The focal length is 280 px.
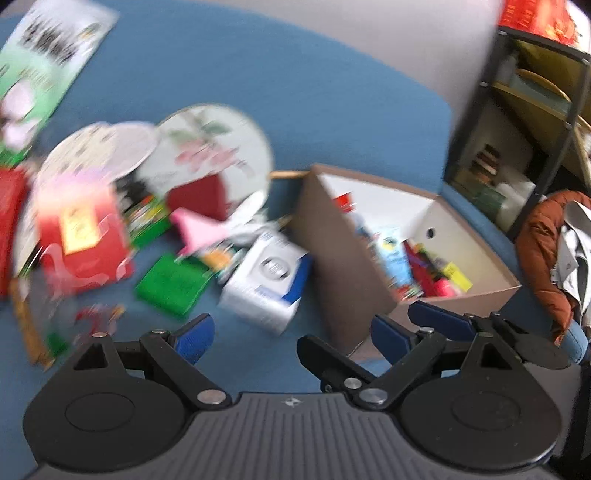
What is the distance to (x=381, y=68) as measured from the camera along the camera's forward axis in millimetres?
392

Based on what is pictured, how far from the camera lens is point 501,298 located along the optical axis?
302mm

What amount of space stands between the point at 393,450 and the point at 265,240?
12.03 inches

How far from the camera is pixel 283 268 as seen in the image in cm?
31.2

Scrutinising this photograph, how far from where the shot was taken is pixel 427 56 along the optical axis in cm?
43.0

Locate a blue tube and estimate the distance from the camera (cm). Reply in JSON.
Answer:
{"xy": [397, 255], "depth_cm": 34.2}

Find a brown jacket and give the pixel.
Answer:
(547,251)

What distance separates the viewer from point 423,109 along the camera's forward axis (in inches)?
17.60

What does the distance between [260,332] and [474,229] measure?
1.441 feet

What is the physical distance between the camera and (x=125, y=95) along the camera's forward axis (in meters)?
0.27

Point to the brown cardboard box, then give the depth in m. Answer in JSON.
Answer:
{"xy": [347, 251], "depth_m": 0.280}

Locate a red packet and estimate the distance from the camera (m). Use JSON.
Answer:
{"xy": [81, 236], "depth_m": 0.216}

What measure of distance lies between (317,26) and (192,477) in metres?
0.54

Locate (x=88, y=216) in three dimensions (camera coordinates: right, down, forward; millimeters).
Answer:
(-213, -36, 227)

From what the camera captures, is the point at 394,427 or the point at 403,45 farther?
the point at 403,45

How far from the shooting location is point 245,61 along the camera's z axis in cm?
31.3

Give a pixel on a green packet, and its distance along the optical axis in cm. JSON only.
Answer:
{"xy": [174, 284], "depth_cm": 25.4}

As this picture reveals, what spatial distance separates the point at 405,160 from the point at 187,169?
0.38 meters

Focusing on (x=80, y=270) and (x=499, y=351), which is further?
(x=80, y=270)

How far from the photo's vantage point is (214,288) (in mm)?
291

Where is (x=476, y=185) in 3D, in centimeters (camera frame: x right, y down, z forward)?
(46.9, -17.0, 57.4)

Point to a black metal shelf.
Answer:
(536, 111)

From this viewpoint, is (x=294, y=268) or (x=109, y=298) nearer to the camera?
(x=109, y=298)
